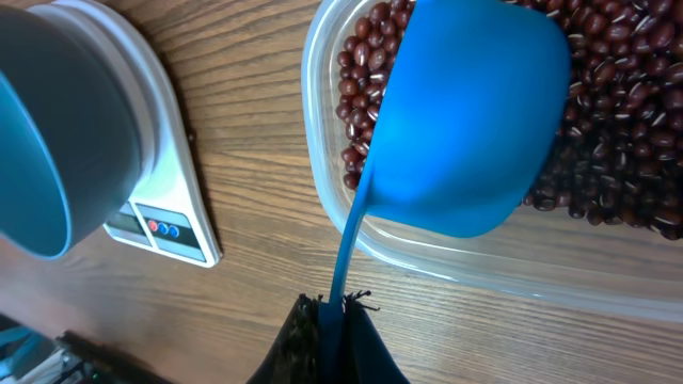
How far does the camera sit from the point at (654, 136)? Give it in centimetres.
11.9 cm
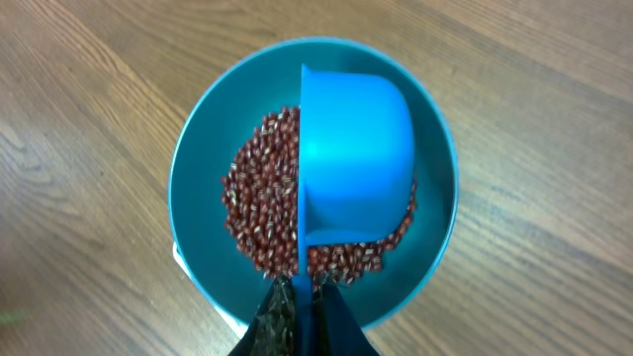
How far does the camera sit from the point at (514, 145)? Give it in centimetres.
24.2 cm
